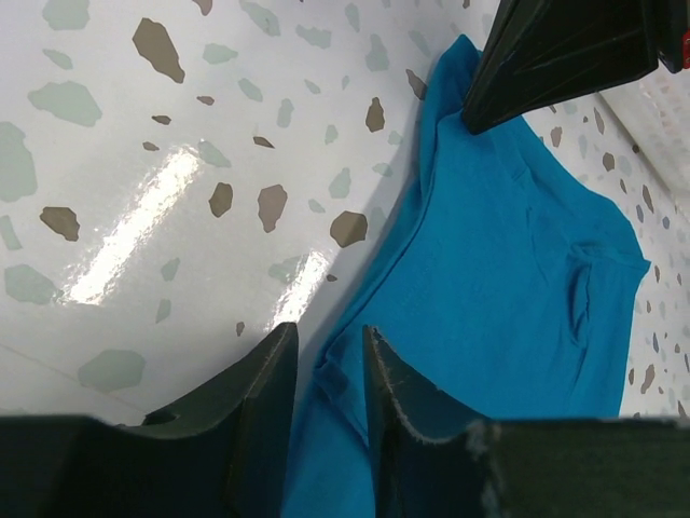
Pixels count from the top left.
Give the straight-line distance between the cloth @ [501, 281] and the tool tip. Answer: approx. 12.3 centimeters
